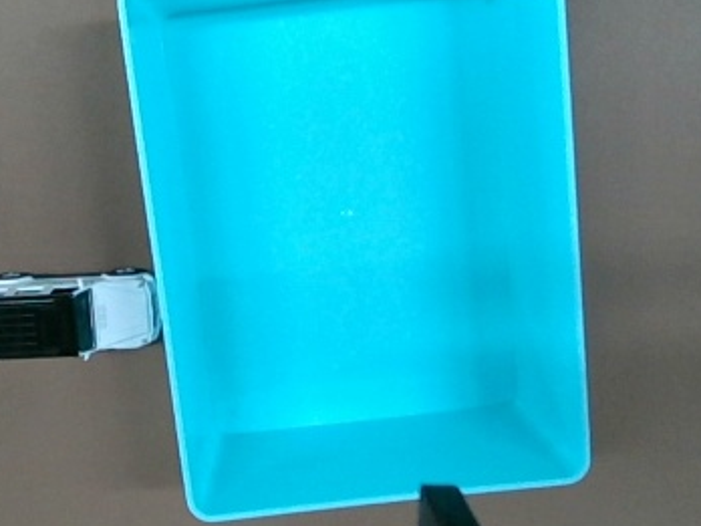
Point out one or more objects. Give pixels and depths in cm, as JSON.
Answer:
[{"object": "white jeep toy", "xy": [57, 319], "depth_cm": 41.7}, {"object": "cyan bin", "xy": [565, 234], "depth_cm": 40.8}]

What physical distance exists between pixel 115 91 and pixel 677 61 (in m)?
0.340

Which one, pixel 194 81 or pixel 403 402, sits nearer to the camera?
pixel 194 81

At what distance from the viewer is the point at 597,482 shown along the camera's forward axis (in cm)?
54.7

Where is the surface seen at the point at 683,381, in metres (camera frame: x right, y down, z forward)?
(0.212, 0.076, 0.537)

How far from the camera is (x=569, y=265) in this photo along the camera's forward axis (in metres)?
0.408

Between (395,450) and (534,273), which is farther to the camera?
(395,450)

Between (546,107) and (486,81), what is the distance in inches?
2.91

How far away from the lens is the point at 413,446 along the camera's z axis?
1.601ft

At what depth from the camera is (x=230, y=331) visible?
1.630ft

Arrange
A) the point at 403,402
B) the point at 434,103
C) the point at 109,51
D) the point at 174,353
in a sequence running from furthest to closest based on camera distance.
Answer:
the point at 403,402 → the point at 434,103 → the point at 109,51 → the point at 174,353

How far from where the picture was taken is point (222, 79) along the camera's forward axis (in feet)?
1.514

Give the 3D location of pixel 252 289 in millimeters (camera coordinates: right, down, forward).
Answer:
(-63, 16, 492)

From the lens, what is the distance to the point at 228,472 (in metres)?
0.466

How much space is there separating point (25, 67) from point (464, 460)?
35.0cm

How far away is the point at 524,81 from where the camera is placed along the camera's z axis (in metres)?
0.424

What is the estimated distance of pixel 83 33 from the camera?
446 millimetres

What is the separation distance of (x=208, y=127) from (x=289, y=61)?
63 mm
